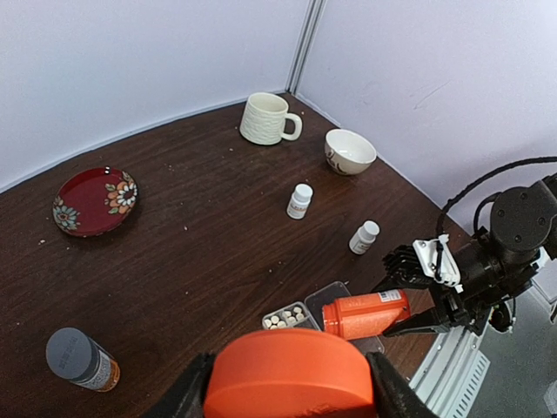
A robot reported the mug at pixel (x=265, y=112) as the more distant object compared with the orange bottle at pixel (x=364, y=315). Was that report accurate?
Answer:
Yes
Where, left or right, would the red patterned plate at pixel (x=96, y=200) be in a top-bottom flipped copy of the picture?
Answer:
Left
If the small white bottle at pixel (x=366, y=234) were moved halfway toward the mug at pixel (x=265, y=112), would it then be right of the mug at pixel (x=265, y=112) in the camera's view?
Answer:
Yes
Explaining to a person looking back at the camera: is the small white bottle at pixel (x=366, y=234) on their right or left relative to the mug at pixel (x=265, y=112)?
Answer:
Left
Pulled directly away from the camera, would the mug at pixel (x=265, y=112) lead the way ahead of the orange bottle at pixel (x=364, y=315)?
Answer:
Yes
